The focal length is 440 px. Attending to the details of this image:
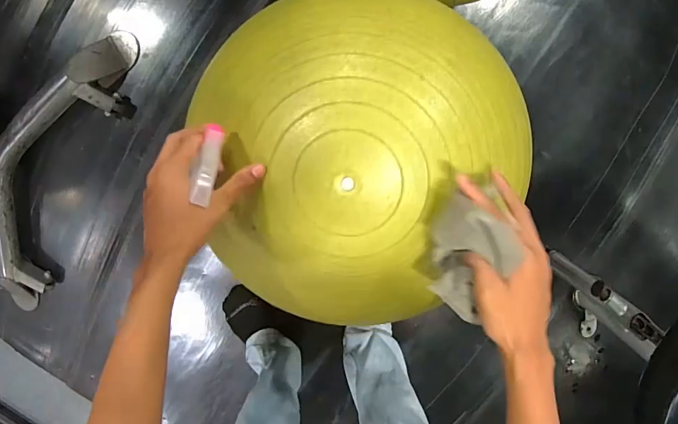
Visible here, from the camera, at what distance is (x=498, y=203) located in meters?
0.370

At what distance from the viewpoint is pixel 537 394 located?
309 millimetres

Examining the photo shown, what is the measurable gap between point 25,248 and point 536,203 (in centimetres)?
120.6

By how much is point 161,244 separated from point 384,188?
203mm

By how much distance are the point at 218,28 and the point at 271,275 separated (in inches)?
22.29

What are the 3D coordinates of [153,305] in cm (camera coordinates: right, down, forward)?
(-14.6, 7.0, 31.4)

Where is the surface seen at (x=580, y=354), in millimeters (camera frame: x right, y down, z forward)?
(664, 374, 1009)

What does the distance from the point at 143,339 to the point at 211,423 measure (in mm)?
826

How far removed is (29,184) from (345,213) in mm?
846

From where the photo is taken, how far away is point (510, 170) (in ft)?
1.475

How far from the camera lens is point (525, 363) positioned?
318mm

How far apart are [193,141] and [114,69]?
0.538 metres

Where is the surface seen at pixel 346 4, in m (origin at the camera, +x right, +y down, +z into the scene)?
(0.007, -0.220, 0.422)

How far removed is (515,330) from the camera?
0.326m

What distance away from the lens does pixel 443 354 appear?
994mm

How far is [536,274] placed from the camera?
33.6 centimetres

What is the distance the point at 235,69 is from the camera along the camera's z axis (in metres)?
0.424

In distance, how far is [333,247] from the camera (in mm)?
420
